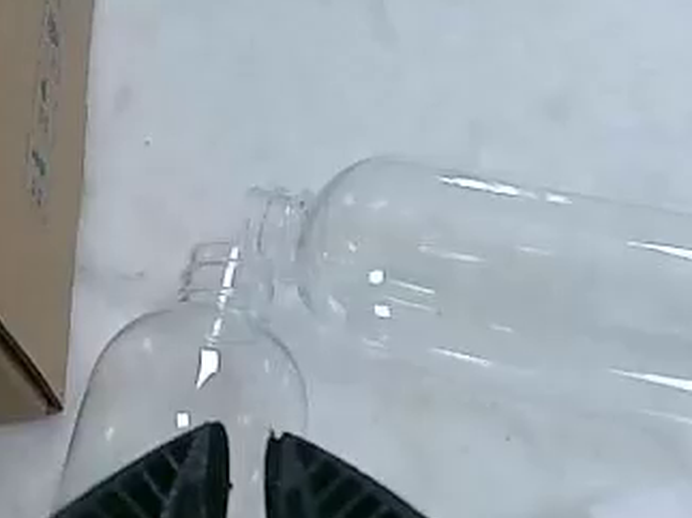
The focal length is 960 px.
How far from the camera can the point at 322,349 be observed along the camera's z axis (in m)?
0.227

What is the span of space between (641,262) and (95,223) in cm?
14.0

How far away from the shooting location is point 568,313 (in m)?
0.224

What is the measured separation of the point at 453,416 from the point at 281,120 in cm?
10.8

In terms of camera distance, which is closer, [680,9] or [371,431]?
[371,431]

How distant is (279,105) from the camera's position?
28.0 centimetres

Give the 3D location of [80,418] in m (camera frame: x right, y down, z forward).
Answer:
(-0.062, 0.037, 0.221)

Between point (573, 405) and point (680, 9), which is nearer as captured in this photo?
point (573, 405)

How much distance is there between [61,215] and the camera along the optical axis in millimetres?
248

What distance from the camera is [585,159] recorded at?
0.256 m

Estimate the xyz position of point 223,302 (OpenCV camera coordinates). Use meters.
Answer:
(-0.030, 0.011, 0.232)

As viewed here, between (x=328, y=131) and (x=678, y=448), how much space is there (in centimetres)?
12.6

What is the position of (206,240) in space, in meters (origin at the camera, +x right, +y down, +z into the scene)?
(-0.036, -0.005, 0.251)

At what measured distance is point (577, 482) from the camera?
0.198m

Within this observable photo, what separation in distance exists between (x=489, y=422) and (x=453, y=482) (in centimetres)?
1.6

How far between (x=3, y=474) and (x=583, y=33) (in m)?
0.199

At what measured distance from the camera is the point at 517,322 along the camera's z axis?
0.732ft

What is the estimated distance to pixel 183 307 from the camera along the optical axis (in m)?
0.234

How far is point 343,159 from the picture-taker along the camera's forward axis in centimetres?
26.6

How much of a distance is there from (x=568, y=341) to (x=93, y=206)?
0.132 metres
